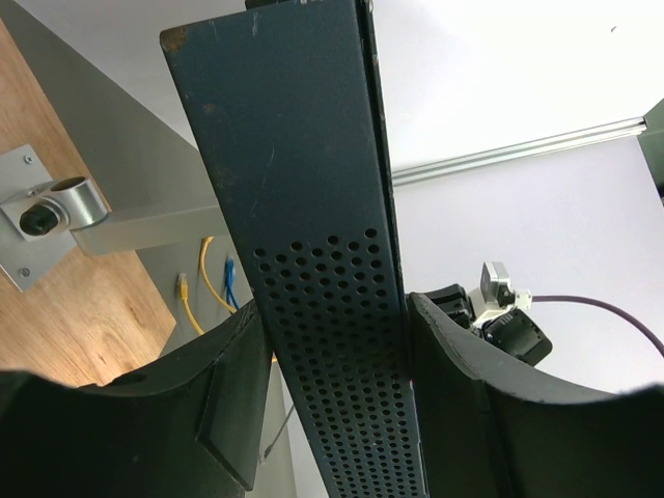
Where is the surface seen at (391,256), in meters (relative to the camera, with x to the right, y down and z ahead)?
(0.015, 0.002, 0.113)

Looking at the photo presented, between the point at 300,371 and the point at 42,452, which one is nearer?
the point at 42,452

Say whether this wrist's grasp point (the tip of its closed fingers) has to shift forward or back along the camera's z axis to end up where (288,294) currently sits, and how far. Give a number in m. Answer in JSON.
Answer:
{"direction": "back", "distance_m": 0.031}

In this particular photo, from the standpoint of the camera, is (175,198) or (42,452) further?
(175,198)

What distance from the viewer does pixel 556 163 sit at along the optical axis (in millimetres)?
980

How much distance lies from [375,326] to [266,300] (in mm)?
34

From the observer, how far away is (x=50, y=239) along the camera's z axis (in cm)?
36.8

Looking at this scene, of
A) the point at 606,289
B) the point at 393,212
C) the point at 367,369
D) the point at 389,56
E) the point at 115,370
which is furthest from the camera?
the point at 606,289

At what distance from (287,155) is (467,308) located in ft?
1.46

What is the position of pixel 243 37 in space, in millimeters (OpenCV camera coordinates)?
(-19, -44, 83)

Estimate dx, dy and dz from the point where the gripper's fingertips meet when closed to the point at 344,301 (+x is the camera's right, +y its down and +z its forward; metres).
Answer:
(0.001, -0.004, -0.029)

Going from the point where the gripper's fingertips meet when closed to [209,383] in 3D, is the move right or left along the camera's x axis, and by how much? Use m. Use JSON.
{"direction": "left", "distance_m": 0.024}

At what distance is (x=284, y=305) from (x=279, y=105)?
0.06m

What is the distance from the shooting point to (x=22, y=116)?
1.199 feet

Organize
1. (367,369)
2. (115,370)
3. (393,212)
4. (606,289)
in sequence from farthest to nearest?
(606,289), (115,370), (367,369), (393,212)

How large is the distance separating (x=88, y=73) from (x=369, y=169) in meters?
0.53

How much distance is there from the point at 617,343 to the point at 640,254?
0.21m

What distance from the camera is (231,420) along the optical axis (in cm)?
8.3

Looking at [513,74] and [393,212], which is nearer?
[393,212]

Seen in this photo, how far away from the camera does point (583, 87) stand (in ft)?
2.49

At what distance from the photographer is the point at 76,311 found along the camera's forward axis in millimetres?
384

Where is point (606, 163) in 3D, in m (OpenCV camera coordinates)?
(0.647, -0.207, 0.964)

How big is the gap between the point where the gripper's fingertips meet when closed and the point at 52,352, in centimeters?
32.9

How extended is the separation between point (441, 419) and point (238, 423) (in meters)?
0.04

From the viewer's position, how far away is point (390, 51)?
1.898 feet

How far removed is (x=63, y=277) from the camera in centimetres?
37.7

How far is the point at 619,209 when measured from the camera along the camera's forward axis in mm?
949
